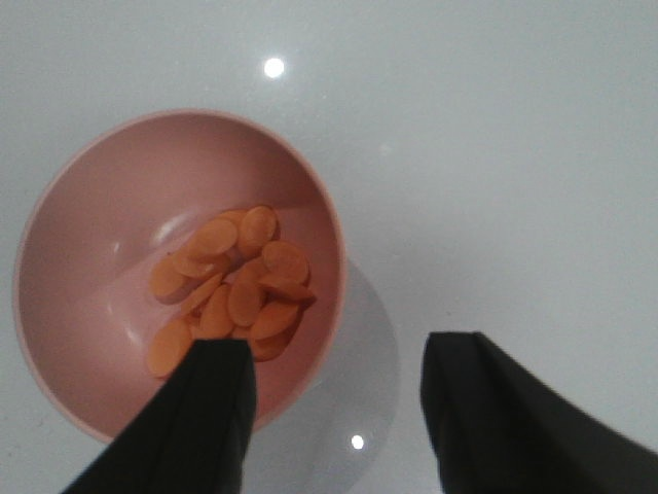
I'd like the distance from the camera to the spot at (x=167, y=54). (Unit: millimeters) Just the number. 287
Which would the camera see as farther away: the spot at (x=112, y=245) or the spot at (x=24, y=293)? spot at (x=112, y=245)
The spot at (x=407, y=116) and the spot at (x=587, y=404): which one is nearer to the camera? spot at (x=587, y=404)
